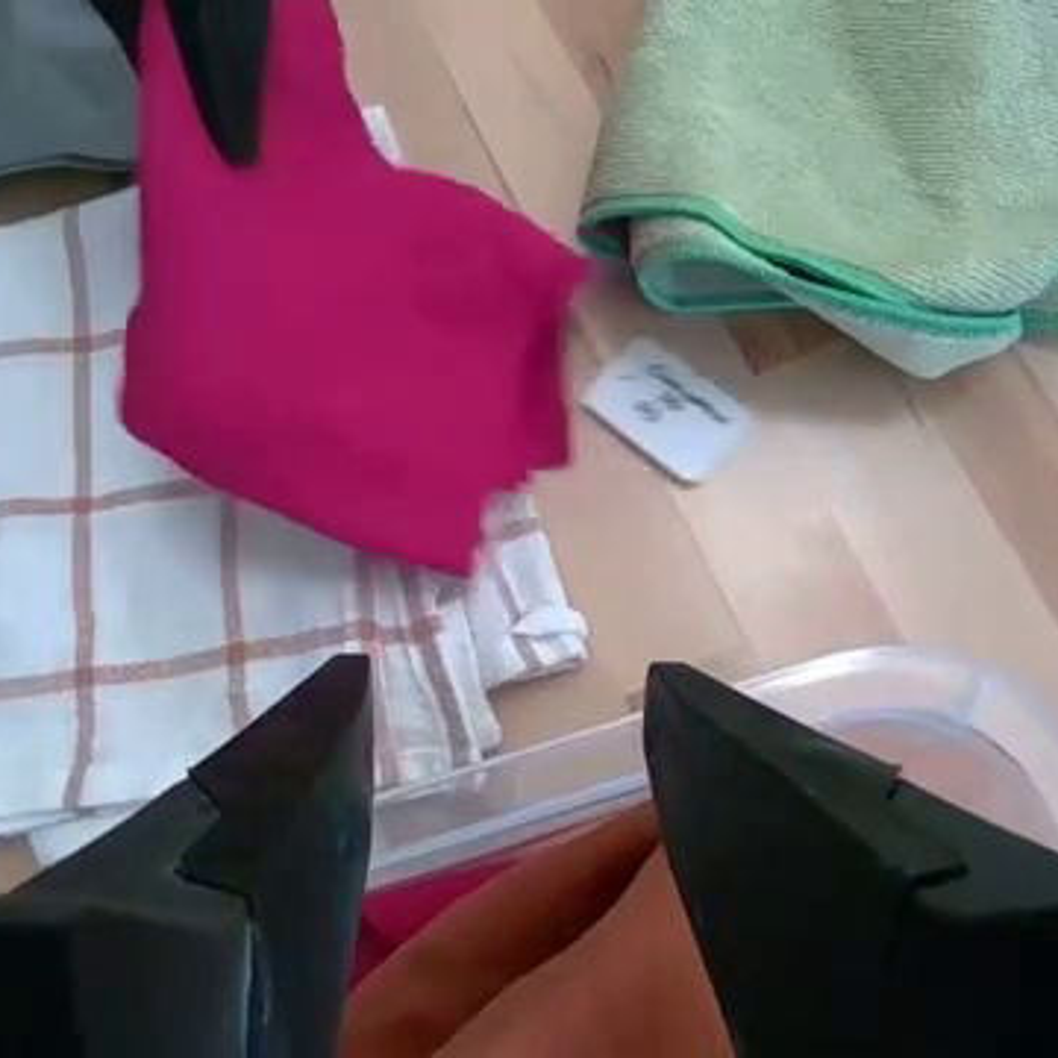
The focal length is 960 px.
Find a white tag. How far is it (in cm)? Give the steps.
Pixel: (665, 409)
Endpoints: (610, 364), (725, 455)
Span in pixels = √((725 - 610)² + (455 - 364)²) = 147 px
Actual span ≈ 5.1 cm
Depth = focal length × actual span / span in pixels = 960 × 5.1 / 147 = 33.3 cm
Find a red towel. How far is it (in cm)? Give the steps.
Pixel: (345, 324)
Endpoints: (146, 272), (568, 296)
Span in pixels = √((568 - 146)² + (296 - 272)²) = 423 px
Actual span ≈ 13.2 cm
Depth = focal length × actual span / span in pixels = 960 × 13.2 / 423 = 30.0 cm
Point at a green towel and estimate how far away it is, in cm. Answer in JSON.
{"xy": [889, 163], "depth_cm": 29.6}
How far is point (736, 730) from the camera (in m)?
0.084
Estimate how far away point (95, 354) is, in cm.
36.1
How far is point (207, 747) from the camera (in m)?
0.310
